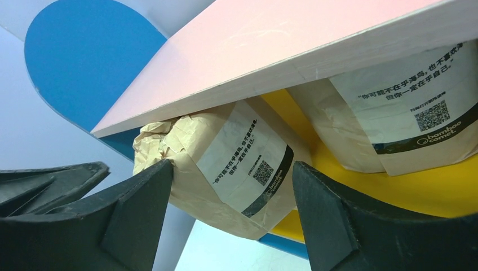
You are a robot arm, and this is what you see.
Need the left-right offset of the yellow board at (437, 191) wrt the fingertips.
12.2 cm to the right.
